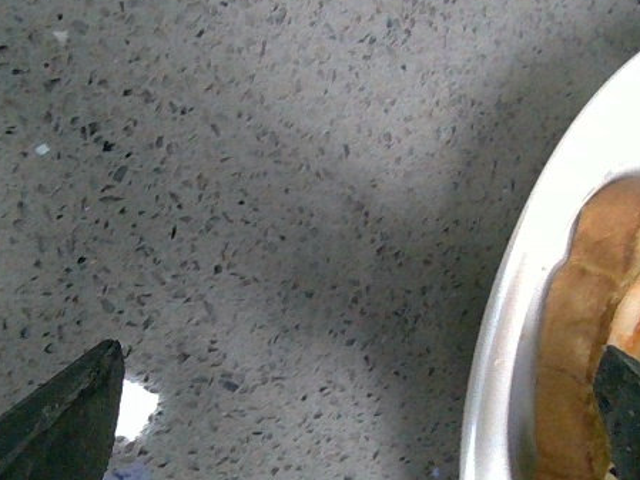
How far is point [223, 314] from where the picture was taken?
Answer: About 129 millimeters.
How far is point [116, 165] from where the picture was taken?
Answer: About 115 millimeters.
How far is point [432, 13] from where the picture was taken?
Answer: About 153 millimeters.
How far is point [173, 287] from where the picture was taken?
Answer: About 122 millimeters.
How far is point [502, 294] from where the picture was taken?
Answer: About 128 millimeters.
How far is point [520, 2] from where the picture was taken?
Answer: About 169 millimeters.
